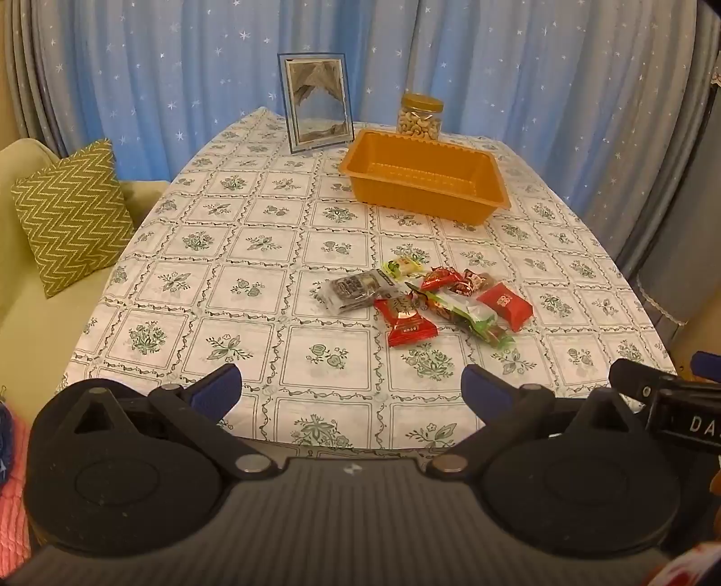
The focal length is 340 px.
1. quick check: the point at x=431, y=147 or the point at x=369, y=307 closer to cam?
the point at x=369, y=307
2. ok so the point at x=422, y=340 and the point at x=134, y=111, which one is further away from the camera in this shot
the point at x=134, y=111
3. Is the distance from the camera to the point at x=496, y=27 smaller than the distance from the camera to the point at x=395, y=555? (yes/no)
no
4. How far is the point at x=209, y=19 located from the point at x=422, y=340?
103.2 cm
